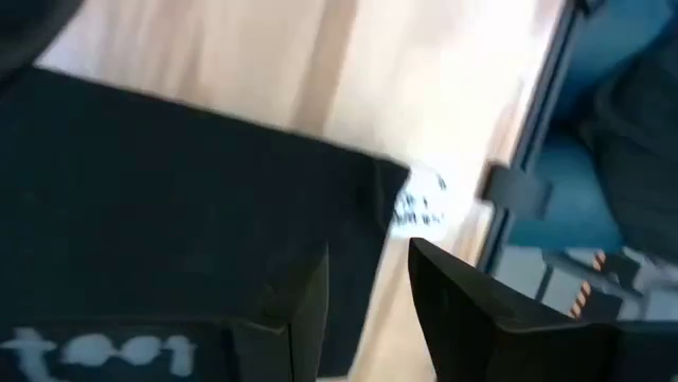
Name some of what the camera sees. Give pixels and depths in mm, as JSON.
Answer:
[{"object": "white label", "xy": [418, 202], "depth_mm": 192}]

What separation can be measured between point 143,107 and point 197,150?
24mm

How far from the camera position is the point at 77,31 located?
116 millimetres

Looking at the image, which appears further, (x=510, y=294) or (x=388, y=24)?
(x=388, y=24)

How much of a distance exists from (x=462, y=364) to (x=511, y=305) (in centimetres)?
1.8

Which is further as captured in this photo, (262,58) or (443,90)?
(443,90)

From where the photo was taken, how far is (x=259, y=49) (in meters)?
0.142

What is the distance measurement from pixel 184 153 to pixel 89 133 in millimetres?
32

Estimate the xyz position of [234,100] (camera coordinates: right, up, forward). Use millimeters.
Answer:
(-44, 39, 141)

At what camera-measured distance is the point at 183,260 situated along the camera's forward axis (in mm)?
145

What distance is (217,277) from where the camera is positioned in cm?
15.1

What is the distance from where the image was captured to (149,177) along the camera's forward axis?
0.134 metres

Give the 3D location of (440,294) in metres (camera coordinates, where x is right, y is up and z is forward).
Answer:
(0.023, -0.024, 0.081)

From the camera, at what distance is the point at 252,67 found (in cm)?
14.2

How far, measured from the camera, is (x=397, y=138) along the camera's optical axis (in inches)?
7.04

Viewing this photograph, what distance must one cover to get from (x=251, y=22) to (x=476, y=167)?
0.145 meters

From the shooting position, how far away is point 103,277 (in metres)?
0.134

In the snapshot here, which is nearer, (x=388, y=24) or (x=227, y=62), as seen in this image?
(x=227, y=62)
